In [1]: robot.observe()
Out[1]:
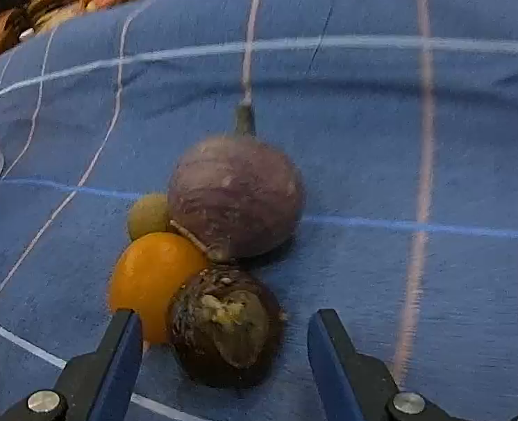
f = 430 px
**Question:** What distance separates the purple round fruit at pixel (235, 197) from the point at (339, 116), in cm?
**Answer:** approximately 8.2 cm

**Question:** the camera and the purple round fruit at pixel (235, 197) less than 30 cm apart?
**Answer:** yes

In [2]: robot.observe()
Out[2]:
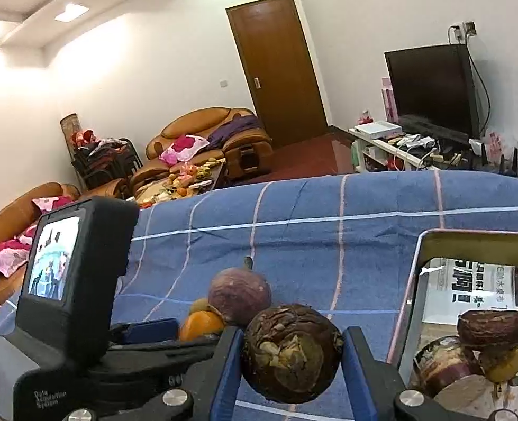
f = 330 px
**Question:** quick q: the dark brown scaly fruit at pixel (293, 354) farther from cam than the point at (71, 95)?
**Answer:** no

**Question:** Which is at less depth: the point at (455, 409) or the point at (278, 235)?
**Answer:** the point at (455, 409)

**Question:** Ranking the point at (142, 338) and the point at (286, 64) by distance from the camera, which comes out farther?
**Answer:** the point at (286, 64)

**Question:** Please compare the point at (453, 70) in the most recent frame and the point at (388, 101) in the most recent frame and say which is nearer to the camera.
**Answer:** the point at (453, 70) in the most recent frame

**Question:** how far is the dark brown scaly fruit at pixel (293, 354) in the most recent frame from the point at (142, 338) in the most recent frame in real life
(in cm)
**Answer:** approximately 17.1 cm

